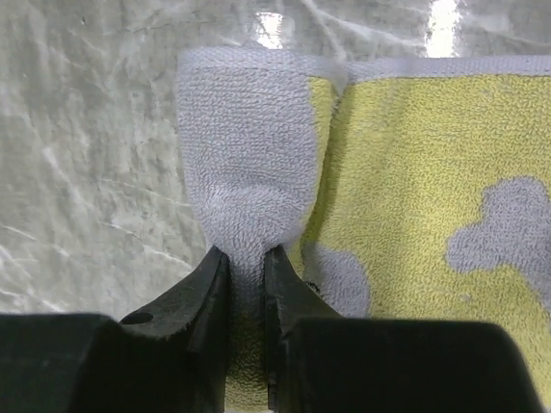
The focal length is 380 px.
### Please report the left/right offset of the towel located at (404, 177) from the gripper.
57 mm right

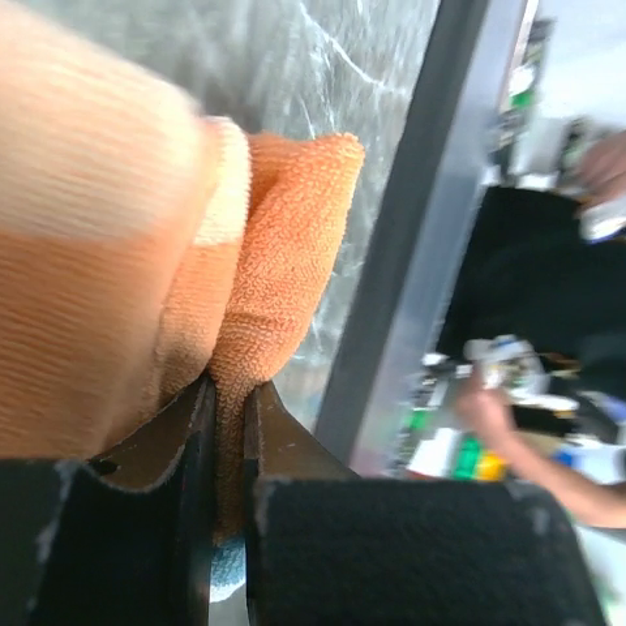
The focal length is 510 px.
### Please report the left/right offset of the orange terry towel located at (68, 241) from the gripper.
25 mm left

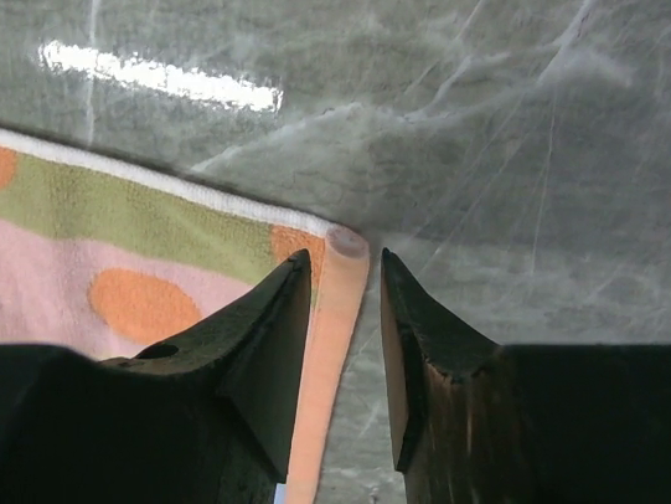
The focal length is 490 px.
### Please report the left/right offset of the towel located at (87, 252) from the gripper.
99 mm left

